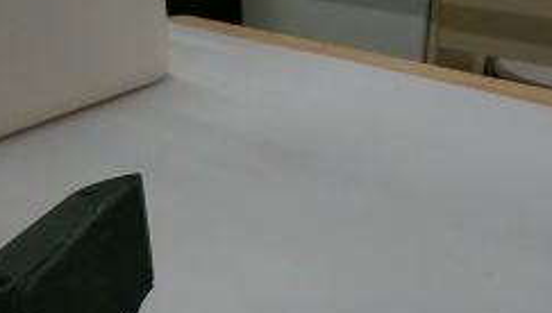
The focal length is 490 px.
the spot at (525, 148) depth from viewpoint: 32.2 cm
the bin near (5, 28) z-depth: 34.1 cm
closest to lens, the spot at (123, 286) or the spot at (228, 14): the spot at (123, 286)
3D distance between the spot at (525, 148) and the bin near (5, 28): 35.6 cm
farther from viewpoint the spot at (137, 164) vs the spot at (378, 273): the spot at (137, 164)
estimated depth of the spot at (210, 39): 58.0 cm
